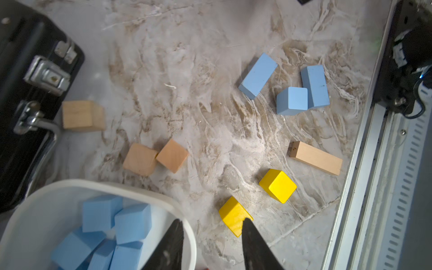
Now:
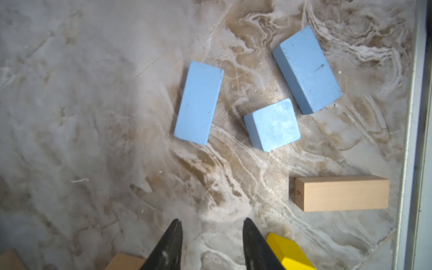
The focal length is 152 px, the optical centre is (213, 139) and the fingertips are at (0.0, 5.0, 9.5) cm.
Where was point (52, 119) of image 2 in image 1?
[171, 45]
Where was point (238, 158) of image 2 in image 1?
[266, 116]
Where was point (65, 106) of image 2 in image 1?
[181, 42]
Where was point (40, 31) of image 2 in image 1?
[187, 1]
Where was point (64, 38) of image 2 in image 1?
[198, 11]
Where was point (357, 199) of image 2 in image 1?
[324, 162]
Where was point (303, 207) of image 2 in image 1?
[296, 155]
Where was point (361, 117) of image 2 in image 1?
[335, 125]
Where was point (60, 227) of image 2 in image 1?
[143, 108]
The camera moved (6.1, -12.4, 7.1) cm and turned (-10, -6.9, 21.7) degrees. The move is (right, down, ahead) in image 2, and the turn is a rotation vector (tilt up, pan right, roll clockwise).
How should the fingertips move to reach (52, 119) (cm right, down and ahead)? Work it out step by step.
Same point in image 1: (171, 45)
Lens distortion: small
Without the rotation = (171, 45) rotated by (10, 6.9, -21.7) degrees = (147, 31)
Disparity in x = 147 - 52 = 95 px
Pixels from centre = 147 - 213 = -66 px
Depth = (focal length · move right - pixels from centre · move ahead) / disparity = (152 · 6.1 - (-66) · 7.1) / 95 = (927.2 - (-468.6)) / 95 = 1395.8 / 95 = 14.7 cm
Right of the camera ≈ -15.7 cm
Down from the camera ≈ -1.8 cm
From the fingertips = (right, down, depth) - fingertips = (-15.7, -1.8, 14.7) - (0.0, 5.0, 9.5) = (-15.7, -6.8, 5.2) cm
Is that point where the fingertips would close? no
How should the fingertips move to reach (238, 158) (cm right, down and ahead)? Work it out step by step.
Same point in image 1: (266, 116)
Lens distortion: small
Without the rotation = (266, 116) rotated by (10, 6.9, -21.7) degrees = (272, 63)
Disparity in y = 63 - 158 = -95 px
Pixels from centre = 63 - 139 = -76 px
Depth = (focal length · move down - pixels from centre · move ahead) / disparity = (152 · (-12.4) - (-76) · 7.1) / (-95) = (-1884.8 - (-539.6)) / (-95) = -1345.2 / (-95) = 14.2 cm
Right of the camera = (x - centre x) · depth / focal length = (238 - 213) · 14.2 / 152 = 2.3 cm
Down from the camera = (y - centre y) · depth / focal length = (158 - 139) · 14.2 / 152 = 1.8 cm
From the fingertips = (right, down, depth) - fingertips = (2.3, 1.8, 14.2) - (0.0, 5.0, 9.5) = (2.3, -3.2, 4.7) cm
Is that point where the fingertips would close? no
